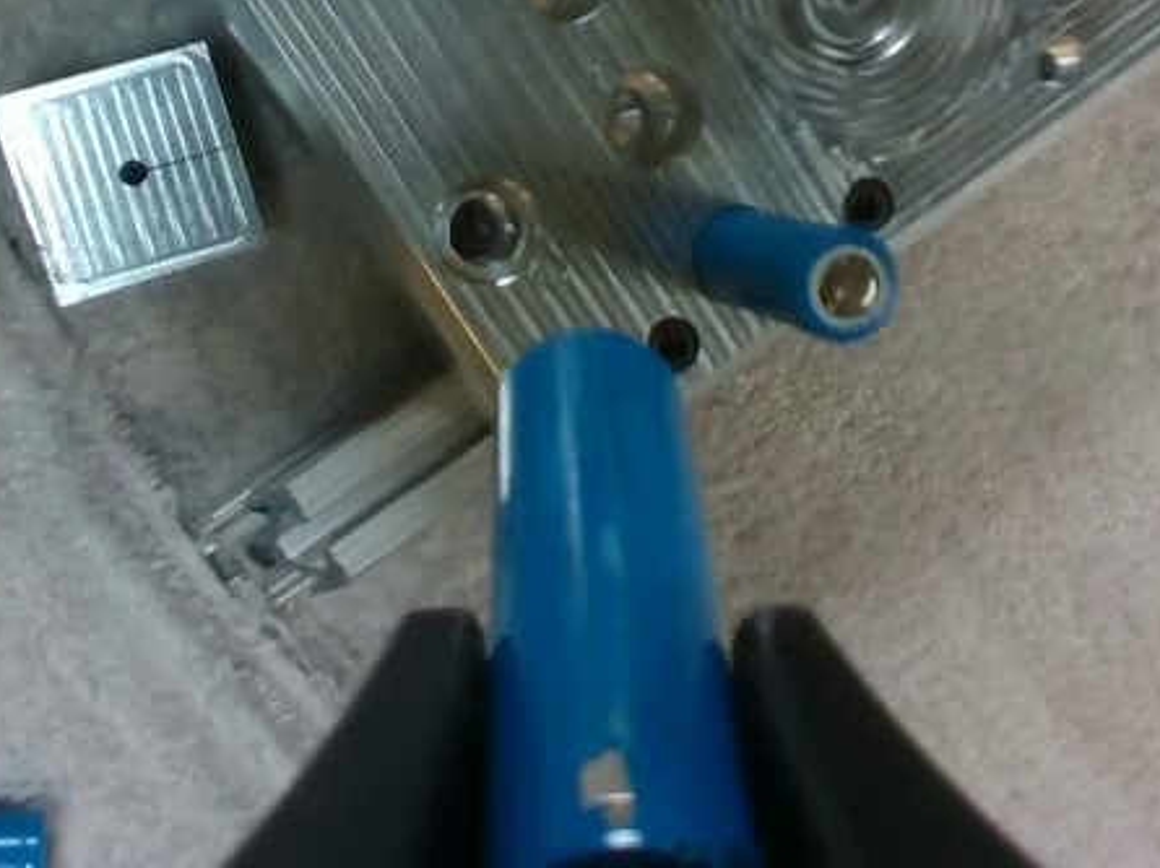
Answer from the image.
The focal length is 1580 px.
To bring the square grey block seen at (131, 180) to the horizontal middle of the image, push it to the right.
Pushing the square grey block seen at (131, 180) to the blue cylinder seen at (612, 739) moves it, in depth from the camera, closer
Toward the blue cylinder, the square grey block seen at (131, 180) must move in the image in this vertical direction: down.
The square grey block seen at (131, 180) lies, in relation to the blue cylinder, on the left side of it in the image.
